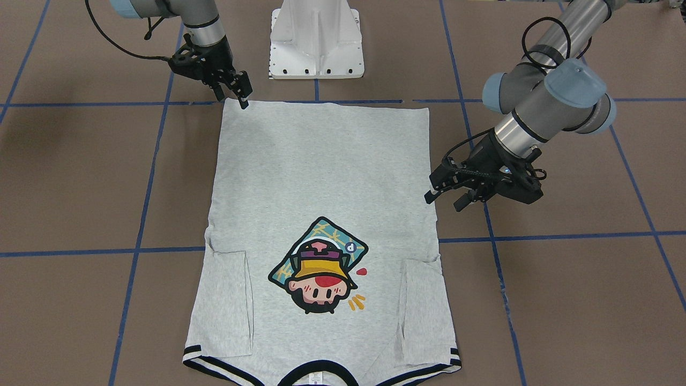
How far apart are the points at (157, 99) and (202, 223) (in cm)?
38.1
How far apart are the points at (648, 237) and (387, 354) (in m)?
0.69
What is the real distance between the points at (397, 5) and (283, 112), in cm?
54.3
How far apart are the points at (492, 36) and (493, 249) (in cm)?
68.2
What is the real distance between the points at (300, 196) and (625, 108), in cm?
95.1
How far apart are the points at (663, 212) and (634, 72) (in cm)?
46.0
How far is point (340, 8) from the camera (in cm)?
96.4
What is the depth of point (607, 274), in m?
0.83
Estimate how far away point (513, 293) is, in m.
0.81
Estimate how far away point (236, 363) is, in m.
0.72
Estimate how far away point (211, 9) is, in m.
0.75
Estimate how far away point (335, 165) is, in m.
0.92
